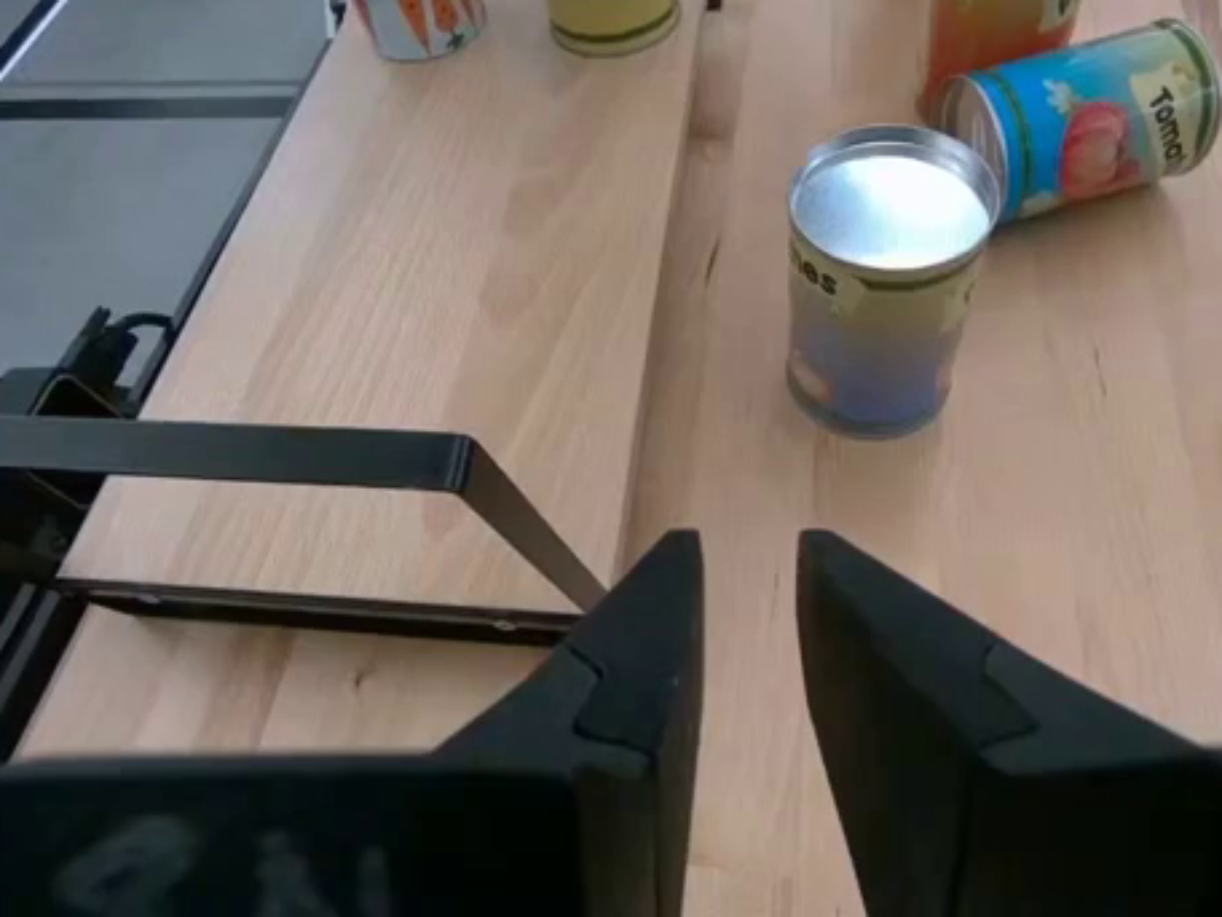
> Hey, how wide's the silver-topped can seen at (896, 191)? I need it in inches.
2.4 inches
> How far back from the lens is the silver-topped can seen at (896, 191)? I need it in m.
0.286 meters
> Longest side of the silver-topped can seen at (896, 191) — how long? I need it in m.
0.115 meters
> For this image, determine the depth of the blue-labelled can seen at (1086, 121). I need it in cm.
35.0 centimeters
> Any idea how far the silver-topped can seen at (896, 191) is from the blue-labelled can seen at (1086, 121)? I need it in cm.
12.2 centimeters
